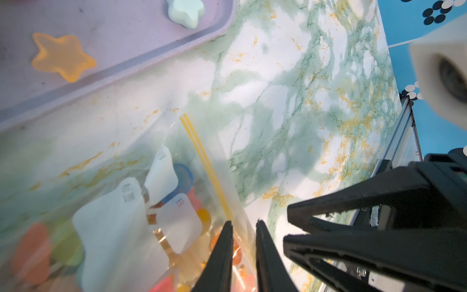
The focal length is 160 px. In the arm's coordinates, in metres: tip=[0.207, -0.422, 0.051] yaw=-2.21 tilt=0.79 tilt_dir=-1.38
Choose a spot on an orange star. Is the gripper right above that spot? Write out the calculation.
Orange star: pixel (60, 57)
Going straight down, the gripper lands at: (241, 229)
Offset right in the image ≈ -0.085 m
Offset up in the image ≈ 0.085 m
Image right, in the arm's axes = (cos(yaw), sin(yaw)) = (cos(-2.21), sin(-2.21)) = (-0.597, -0.803)
Image up, in the arm's axes = (-sin(yaw), cos(yaw)) = (0.803, -0.597)
Move = offset right × image right + offset up × image up = -0.085 × (-0.597, -0.803) + 0.085 × (0.803, -0.597) = (0.119, 0.018) m
New position = tip + move = (0.207, -0.422) + (0.119, 0.018) = (0.326, -0.404) m
Distance to move = √(0.119² + 0.018²) = 0.120 m
Lined up (within 0.02 m)? 0.120 ≥ 0.02, so no
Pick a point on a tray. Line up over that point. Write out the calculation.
Tray: pixel (127, 33)
Going straight down, the gripper lands at: (241, 229)
Offset right in the image ≈ -0.060 m
Offset up in the image ≈ 0.107 m
Image right, in the arm's axes = (cos(yaw), sin(yaw)) = (cos(-2.21), sin(-2.21)) = (-0.597, -0.803)
Image up, in the arm's axes = (-sin(yaw), cos(yaw)) = (0.803, -0.597)
Move = offset right × image right + offset up × image up = -0.060 × (-0.597, -0.803) + 0.107 × (0.803, -0.597) = (0.122, -0.016) m
New position = tip + move = (0.207, -0.422) + (0.122, -0.016) = (0.329, -0.438) m
Distance to move = √(0.122² + (-0.016)²) = 0.123 m
Lined up before moving (within 0.02 m)? 0.123 ≥ 0.02, so no
